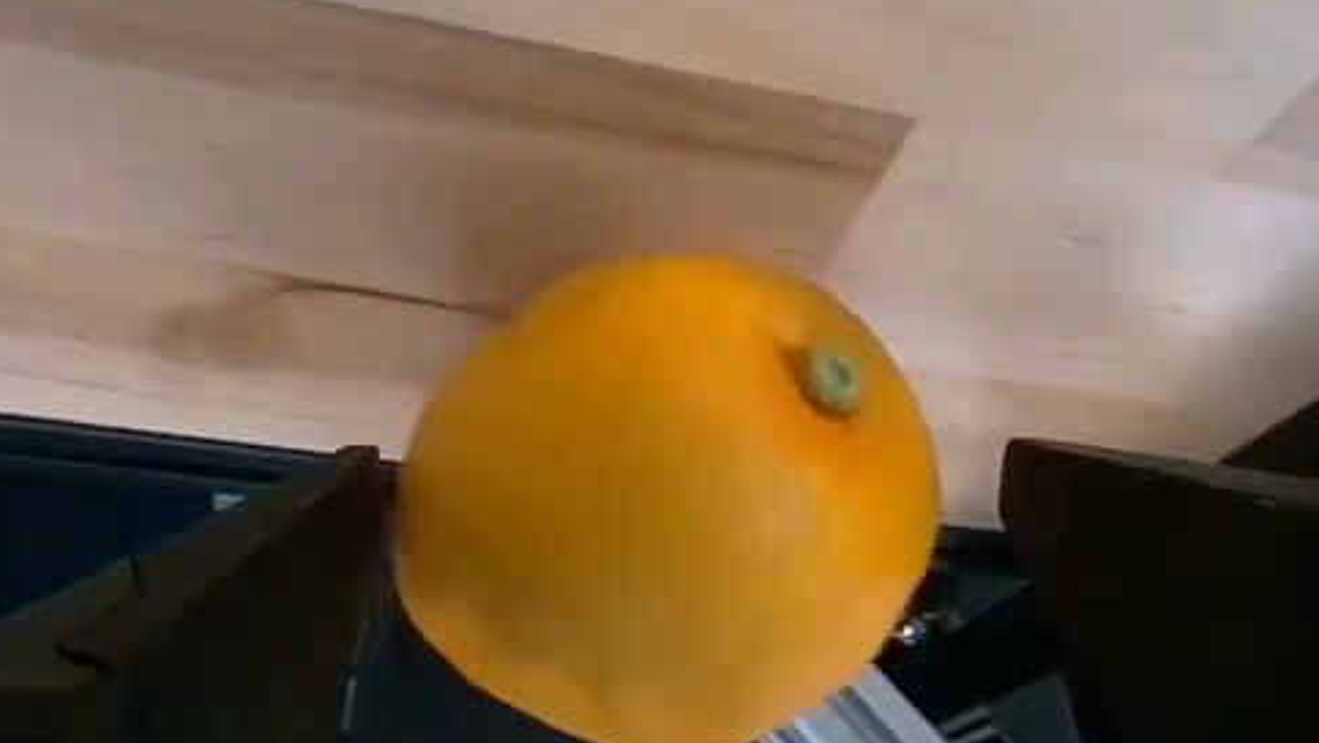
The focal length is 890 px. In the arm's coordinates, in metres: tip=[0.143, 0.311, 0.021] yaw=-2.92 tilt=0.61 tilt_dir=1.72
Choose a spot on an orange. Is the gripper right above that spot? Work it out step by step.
Orange: at (667, 501)
Where the gripper would land: (699, 472)
Error right in the image ≈ -0.004 m
Error up in the image ≈ 0.019 m (measured in the arm's xy plane; from this camera angle, the point appears below the landing spot)
Image right, in the arm's axes = (cos(yaw), sin(yaw)) = (cos(-2.92), sin(-2.92)) = (-0.976, -0.220)
Image up, in the arm's axes = (-sin(yaw), cos(yaw)) = (0.220, -0.976)
Move = error right * image right + error up * image up = -0.004 * (-0.976, -0.220) + 0.019 * (0.220, -0.976) = (0.008, -0.018) m
Goal = tip + move = (0.143, 0.311) + (0.008, -0.018) = (0.151, 0.293) m
Length of the move = sqrt(0.008^2 + (-0.018)^2) = 0.01970 m
Lined up (within 0.02 m)? 0.01970 < 0.02, so yes
